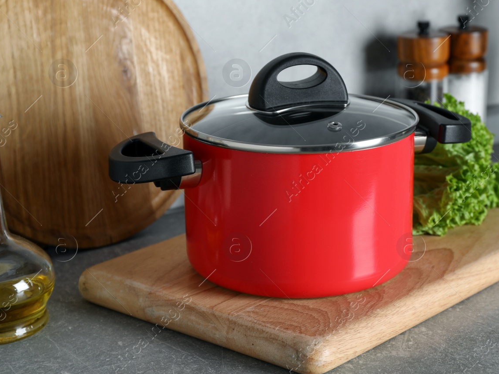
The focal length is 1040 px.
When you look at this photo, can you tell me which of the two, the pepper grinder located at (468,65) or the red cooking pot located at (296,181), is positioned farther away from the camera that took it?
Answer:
The pepper grinder.
